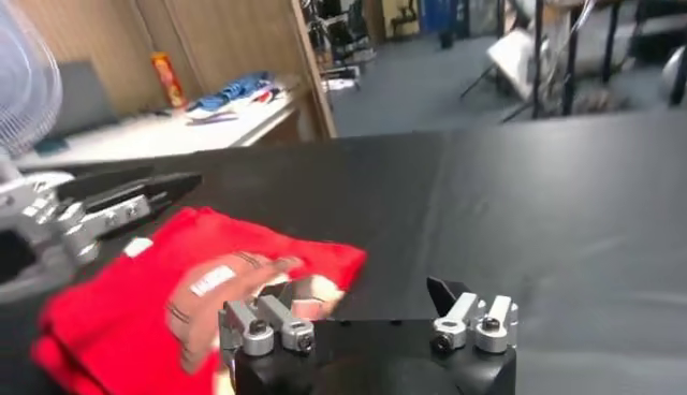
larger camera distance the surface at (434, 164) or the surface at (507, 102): surface at (507, 102)
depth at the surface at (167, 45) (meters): 1.5
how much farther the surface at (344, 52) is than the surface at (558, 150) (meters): 4.7
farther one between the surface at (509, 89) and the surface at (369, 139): surface at (509, 89)
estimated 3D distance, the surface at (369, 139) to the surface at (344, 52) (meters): 5.0
